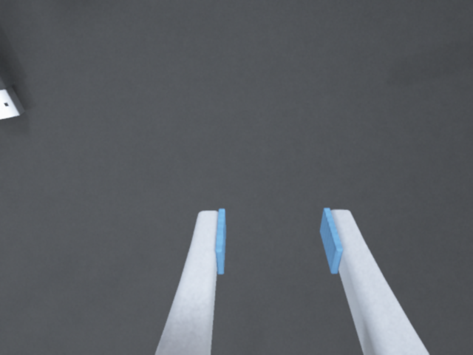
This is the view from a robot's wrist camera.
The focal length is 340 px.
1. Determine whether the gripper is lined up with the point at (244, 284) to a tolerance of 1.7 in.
No
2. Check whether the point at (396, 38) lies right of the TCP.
Yes
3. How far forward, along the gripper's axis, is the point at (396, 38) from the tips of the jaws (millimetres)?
Around 66 mm to go.
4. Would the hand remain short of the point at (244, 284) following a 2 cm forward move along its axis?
Yes
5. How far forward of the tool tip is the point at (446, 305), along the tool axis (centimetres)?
Estimated 5.5 cm.
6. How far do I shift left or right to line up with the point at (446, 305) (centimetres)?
12.1 cm right or so.
